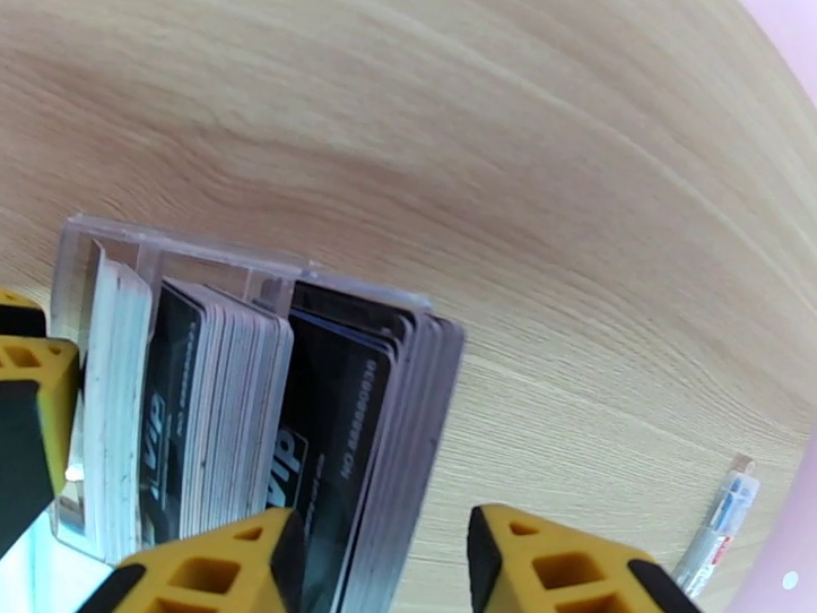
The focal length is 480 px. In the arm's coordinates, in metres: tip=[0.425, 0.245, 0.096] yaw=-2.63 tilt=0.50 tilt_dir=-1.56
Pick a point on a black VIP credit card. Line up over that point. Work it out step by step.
Black VIP credit card: pixel (341, 364)
Where the gripper would land: (385, 521)
Error right in the picture ≈ -0.007 m
Error up in the picture ≈ 0.034 m
Picture right, in the arm's axes = (cos(yaw), sin(yaw)) = (cos(-2.63), sin(-2.63)) = (-0.872, -0.490)
Picture up, in the arm's axes = (-sin(yaw), cos(yaw)) = (0.490, -0.872)
Move = error right × picture right + error up × picture up = -0.007 × (-0.872, -0.490) + 0.034 × (0.490, -0.872) = (0.023, -0.026) m
Target = tip + move = (0.425, 0.245) + (0.023, -0.026) = (0.448, 0.219) m
Distance to move = √(0.023² + (-0.026)²) = 0.035 m
Lined up before moving (within 0.02 m)? 0.035 ≥ 0.02, so no
